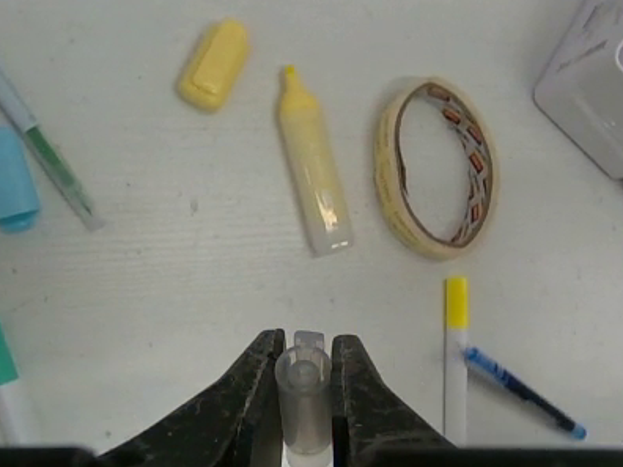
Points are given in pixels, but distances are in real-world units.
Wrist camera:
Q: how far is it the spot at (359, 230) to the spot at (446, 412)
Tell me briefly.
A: 11.9 centimetres or so.
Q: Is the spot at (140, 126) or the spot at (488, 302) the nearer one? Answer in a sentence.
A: The spot at (140, 126) is closer.
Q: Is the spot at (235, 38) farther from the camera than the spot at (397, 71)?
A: no
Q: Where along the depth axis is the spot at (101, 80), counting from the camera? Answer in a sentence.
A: The depth is 31.0 centimetres.
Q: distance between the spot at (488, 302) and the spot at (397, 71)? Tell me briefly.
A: Close to 15.1 centimetres.
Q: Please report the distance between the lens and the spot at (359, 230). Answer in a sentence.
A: The depth is 35.1 centimetres.
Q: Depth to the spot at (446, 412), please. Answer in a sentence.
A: It's about 35.4 centimetres away.
